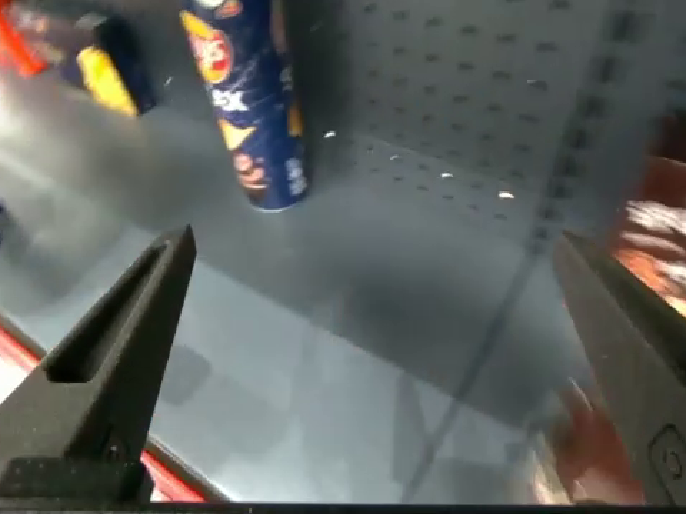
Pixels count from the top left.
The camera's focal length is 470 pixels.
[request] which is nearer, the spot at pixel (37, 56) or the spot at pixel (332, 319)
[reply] The spot at pixel (332, 319)
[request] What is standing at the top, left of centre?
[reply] A dark blue snack tube.
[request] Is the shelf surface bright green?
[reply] No, it's grey.
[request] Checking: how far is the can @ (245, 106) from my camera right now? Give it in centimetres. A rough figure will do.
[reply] 34cm
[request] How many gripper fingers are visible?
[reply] There are two gripper fingers.
